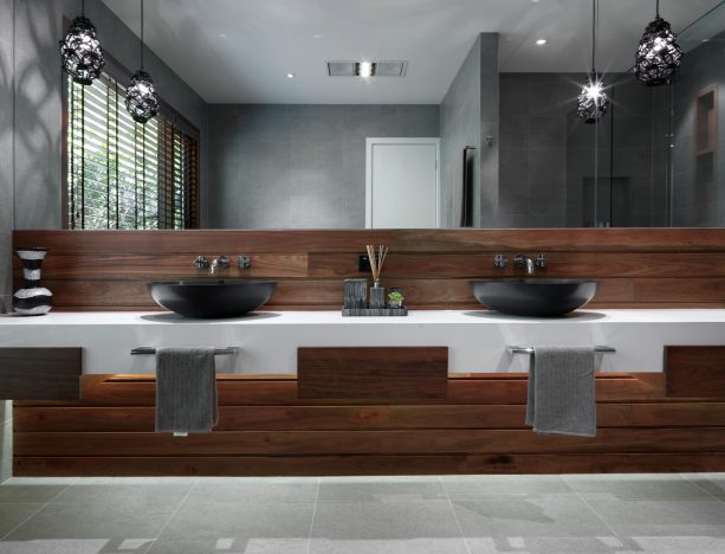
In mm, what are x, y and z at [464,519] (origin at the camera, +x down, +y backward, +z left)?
(1081, -2375, -455)

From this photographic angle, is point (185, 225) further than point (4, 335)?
Yes

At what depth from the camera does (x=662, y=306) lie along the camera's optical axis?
2.68 meters

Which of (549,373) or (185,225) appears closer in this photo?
(549,373)

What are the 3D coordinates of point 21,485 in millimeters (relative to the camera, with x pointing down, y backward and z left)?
(1057, -2691, 1725)

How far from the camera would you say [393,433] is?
2781 mm

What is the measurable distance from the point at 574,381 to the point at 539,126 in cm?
126

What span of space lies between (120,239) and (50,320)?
57 cm

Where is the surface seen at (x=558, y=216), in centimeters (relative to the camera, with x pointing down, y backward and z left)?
(-30, -261, -96)

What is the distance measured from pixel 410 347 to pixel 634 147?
1.59 metres

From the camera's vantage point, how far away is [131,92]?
259 cm

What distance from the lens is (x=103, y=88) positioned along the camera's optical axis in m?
2.56

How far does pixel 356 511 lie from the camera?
2.45m

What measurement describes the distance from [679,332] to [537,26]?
59.3 inches

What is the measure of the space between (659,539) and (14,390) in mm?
2618

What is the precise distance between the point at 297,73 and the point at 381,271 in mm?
1034

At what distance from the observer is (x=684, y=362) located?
2.03m

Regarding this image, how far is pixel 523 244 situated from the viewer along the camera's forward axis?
104 inches

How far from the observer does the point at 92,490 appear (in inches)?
104

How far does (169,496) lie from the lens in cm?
259

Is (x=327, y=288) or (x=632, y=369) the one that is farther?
(x=327, y=288)
